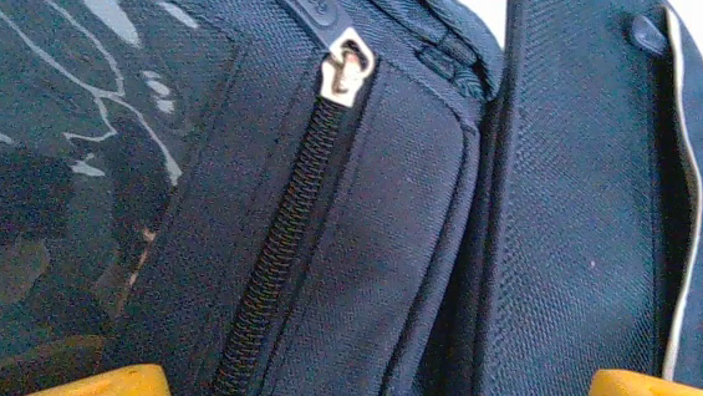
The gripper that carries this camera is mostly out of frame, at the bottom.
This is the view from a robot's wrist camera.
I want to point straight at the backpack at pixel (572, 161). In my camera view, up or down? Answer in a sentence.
Shift up, then it points at the backpack at pixel (572, 161).
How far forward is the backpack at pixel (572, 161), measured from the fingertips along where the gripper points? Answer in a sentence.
It's 3.8 inches.
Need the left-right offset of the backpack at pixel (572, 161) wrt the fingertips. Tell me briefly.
For the backpack at pixel (572, 161): 2.8 inches right.
